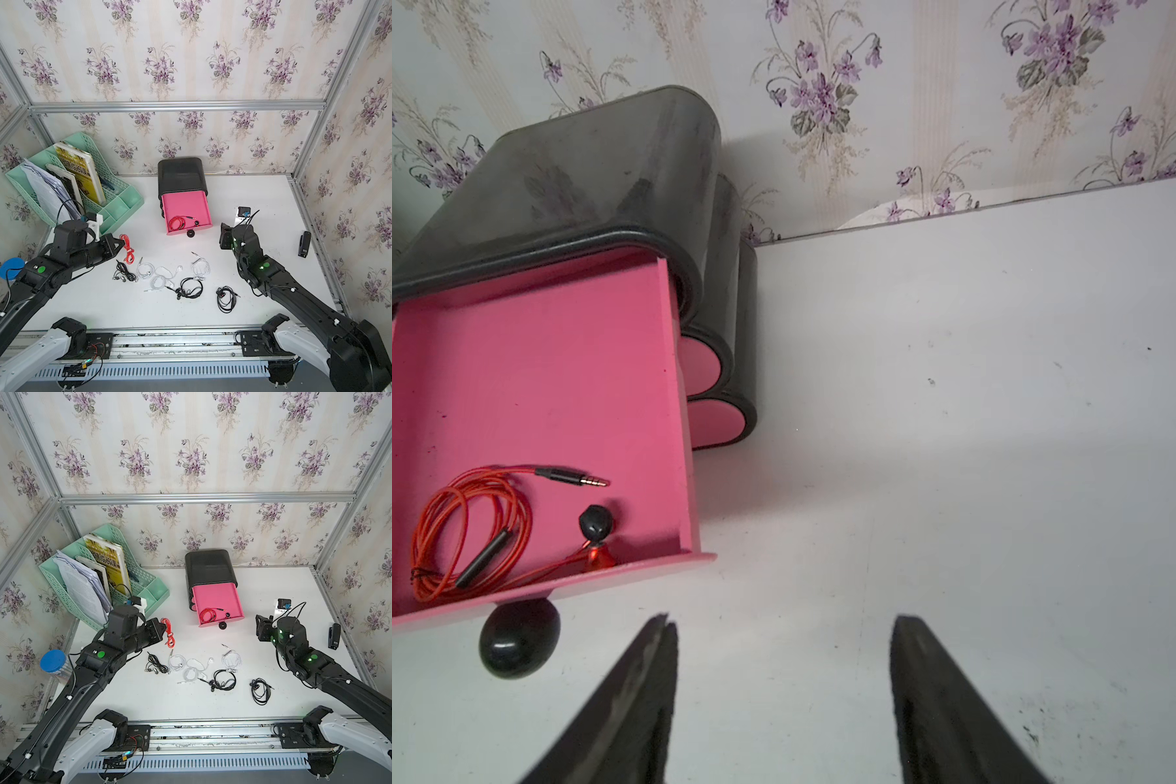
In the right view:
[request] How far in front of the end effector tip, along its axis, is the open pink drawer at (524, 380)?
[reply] About 6.7 inches
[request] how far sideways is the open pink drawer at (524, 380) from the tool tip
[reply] 5.9 inches to the left
